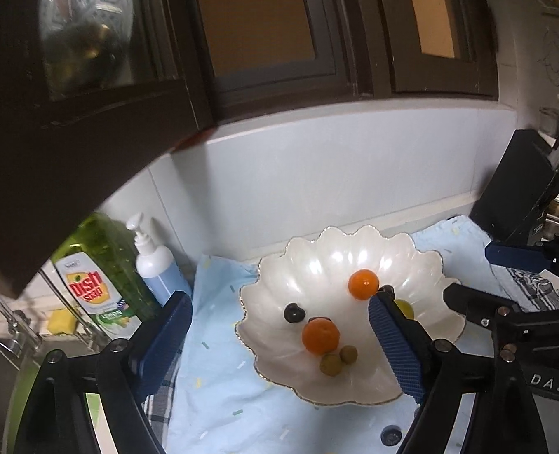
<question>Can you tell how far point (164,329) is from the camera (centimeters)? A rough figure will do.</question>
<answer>It's roughly 8 centimeters from the lens.</answer>
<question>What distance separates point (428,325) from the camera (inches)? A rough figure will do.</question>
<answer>11 inches.</answer>
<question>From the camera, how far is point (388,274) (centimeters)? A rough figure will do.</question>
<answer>About 36 centimeters from the camera.</answer>
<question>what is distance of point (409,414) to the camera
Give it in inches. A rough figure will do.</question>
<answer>Close to 8 inches.</answer>
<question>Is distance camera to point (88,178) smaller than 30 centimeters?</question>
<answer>Yes.</answer>
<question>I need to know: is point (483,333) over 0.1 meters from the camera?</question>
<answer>Yes.</answer>
